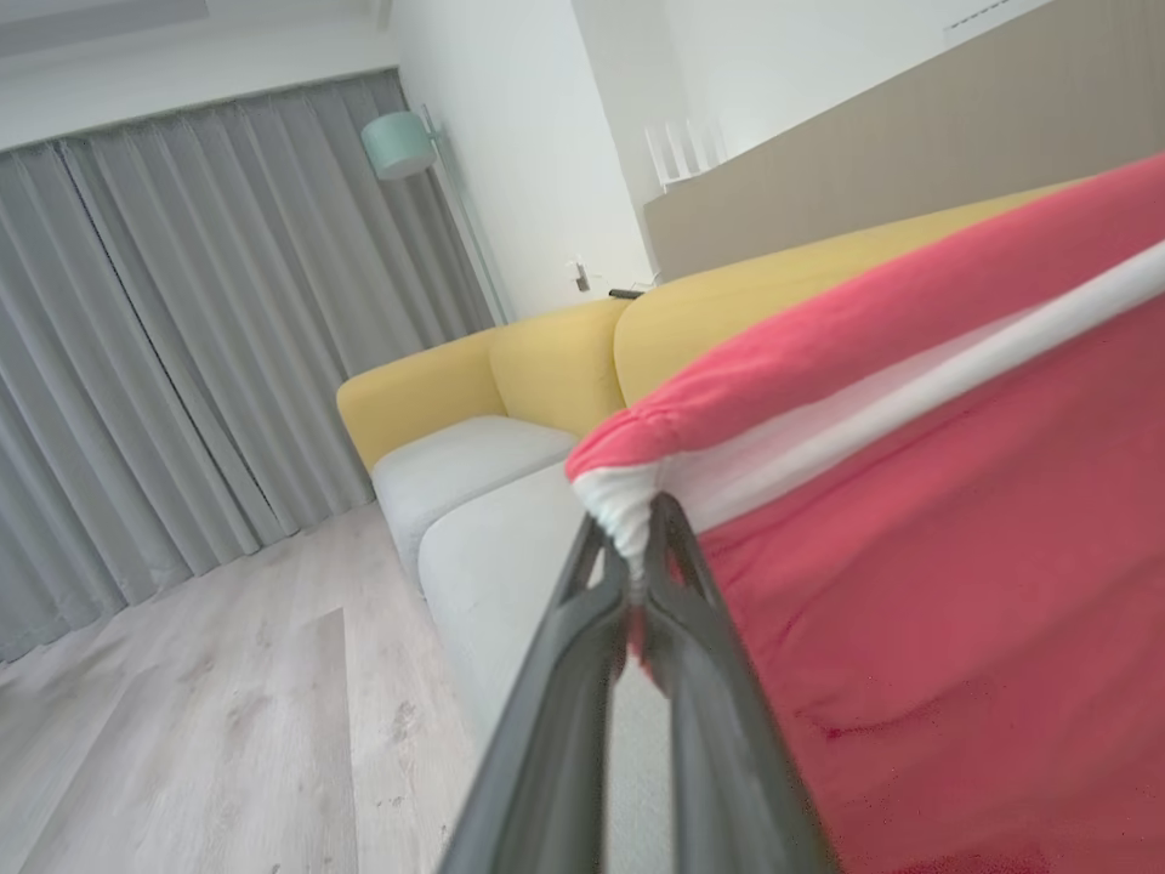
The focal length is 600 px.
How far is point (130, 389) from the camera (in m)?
2.668
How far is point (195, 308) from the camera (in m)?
2.755
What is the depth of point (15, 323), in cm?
245.6
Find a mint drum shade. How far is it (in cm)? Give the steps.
Pixel: (396, 145)
Edges: (368, 156), (429, 133)
Apparent span = sqrt((429 - 368)**2 + (156 - 133)**2) = 65 px
Actual span ~ 28.8 cm
Distance = focal length * actual span / apparent span = 600 * 28.8 / 65 = 265.8 cm
